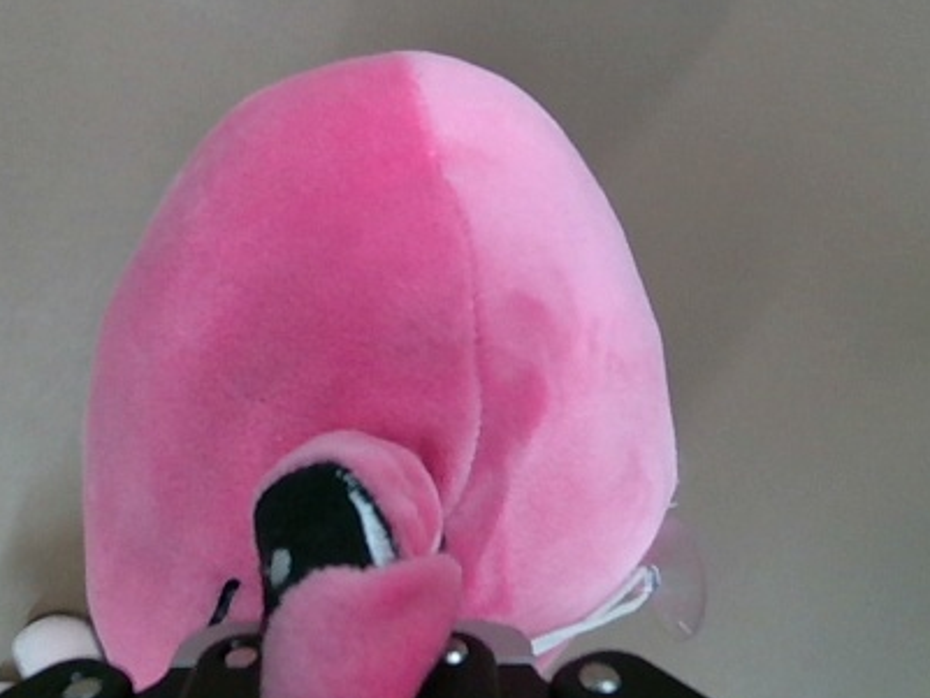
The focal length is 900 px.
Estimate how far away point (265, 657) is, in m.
0.113
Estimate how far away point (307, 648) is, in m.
0.105
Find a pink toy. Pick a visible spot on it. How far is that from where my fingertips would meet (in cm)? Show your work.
Where the fingertips would meet: at (366, 580), depth ≈ 16.4 cm
Pink toy: at (381, 413), depth ≈ 14.7 cm
Forward = object depth - fingertip depth = 14.7 - 16.4 = -1.7 cm
Right of the fingertips ≈ 0.4 cm
Down from the fingertips ≈ -3.4 cm
Distance = sqrt(forward^2 + right^2 + down^2) = sqrt((-1.7)^2 + 0.4^2 + (-3.4)^2) = 3.8 cm
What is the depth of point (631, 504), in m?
0.183
